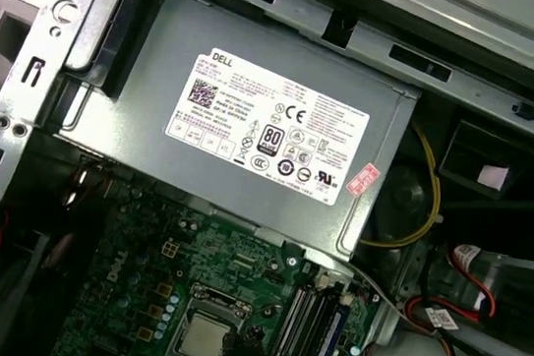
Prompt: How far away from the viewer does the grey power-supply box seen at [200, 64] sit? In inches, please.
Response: Roughly 6in

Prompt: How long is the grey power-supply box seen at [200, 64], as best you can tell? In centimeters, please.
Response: Roughly 12cm

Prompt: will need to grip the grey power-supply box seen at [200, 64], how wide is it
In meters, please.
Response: Roughly 0.08m

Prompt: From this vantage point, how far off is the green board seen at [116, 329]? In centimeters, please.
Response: Roughly 30cm

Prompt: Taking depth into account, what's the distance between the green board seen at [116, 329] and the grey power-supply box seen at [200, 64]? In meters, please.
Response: Roughly 0.22m

